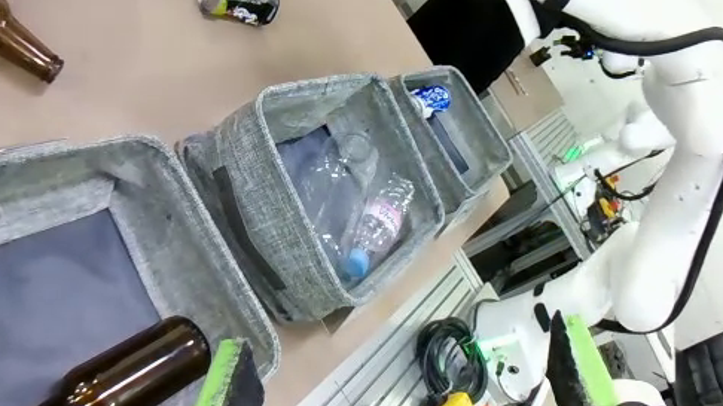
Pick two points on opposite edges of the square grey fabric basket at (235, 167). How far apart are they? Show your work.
Actual span ≈ 22.5 cm
Edges: (265, 89), (379, 290)
Span in pixels = sqrt((379 - 265)^2 + (290 - 89)^2) = 231 px
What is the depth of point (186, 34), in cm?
61.4
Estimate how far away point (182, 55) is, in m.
0.595
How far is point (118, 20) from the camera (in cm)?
53.7
